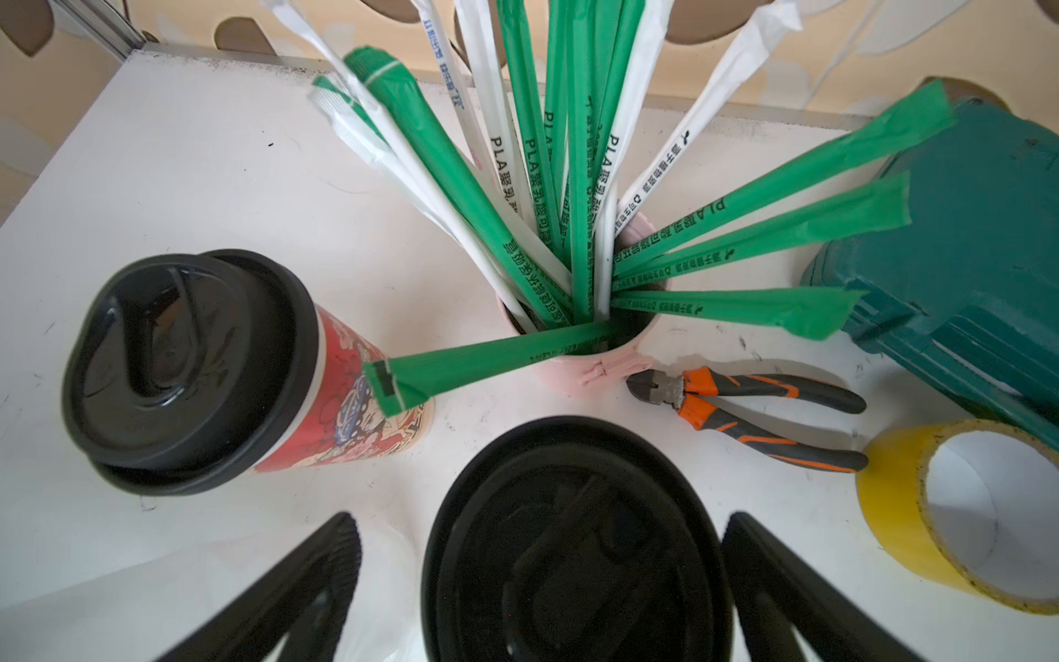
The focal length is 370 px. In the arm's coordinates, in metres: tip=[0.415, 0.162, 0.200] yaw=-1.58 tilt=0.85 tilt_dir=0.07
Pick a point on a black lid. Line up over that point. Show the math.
Black lid: pixel (193, 359)
Where the gripper would land: (563, 503)
Gap right in the picture ≈ -0.122 m
Gap up in the picture ≈ 0.048 m
Picture right, in the arm's axes = (cos(yaw), sin(yaw)) = (cos(-1.58), sin(-1.58)) = (-0.009, -1.000)
Picture up, in the arm's axes = (-sin(yaw), cos(yaw)) = (1.000, -0.009)
Move = gap right × picture right + gap up × picture up = -0.122 × (-0.009, -1.000) + 0.048 × (1.000, -0.009) = (0.049, 0.122) m
Target = tip + move = (0.415, 0.162) + (0.049, 0.122) = (0.464, 0.284) m
Distance to move = √(0.049² + 0.122²) = 0.131 m
Lined up already (within 0.02 m)? 0.131 ≥ 0.02, so no
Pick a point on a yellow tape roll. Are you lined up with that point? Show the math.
Yellow tape roll: pixel (957, 488)
Where the gripper would land: (563, 503)
Gap right in the picture ≈ 0.262 m
Gap up in the picture ≈ 0.010 m
Picture right, in the arm's axes = (cos(yaw), sin(yaw)) = (cos(-1.58), sin(-1.58)) = (-0.009, -1.000)
Picture up, in the arm's axes = (-sin(yaw), cos(yaw)) = (1.000, -0.009)
Move = gap right × picture right + gap up × picture up = 0.262 × (-0.009, -1.000) + 0.010 × (1.000, -0.009) = (0.008, -0.262) m
Target = tip + move = (0.415, 0.162) + (0.008, -0.262) = (0.423, -0.100) m
Distance to move = √(0.008² + (-0.262)²) = 0.262 m
Lined up (within 0.02 m)? 0.262 ≥ 0.02, so no
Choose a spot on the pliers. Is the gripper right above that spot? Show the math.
Pliers: pixel (652, 384)
Where the gripper would land: (563, 503)
Gap right in the picture ≈ 0.068 m
Gap up in the picture ≈ 0.077 m
Picture right, in the arm's axes = (cos(yaw), sin(yaw)) = (cos(-1.58), sin(-1.58)) = (-0.009, -1.000)
Picture up, in the arm's axes = (-sin(yaw), cos(yaw)) = (1.000, -0.009)
Move = gap right × picture right + gap up × picture up = 0.068 × (-0.009, -1.000) + 0.077 × (1.000, -0.009) = (0.076, -0.069) m
Target = tip + move = (0.415, 0.162) + (0.076, -0.069) = (0.491, 0.093) m
Distance to move = √(0.076² + (-0.069)²) = 0.103 m
Lined up (within 0.02 m)? 0.103 ≥ 0.02, so no
